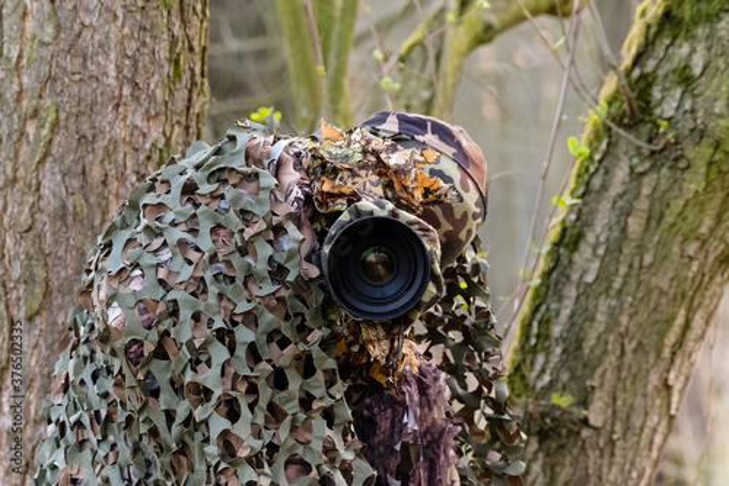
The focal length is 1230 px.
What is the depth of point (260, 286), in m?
1.421
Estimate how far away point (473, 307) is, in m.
1.815
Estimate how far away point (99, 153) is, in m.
1.836
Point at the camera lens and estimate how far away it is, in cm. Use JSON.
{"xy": [376, 267], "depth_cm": 139.0}
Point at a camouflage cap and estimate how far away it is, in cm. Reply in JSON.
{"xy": [445, 168], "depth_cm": 152.3}
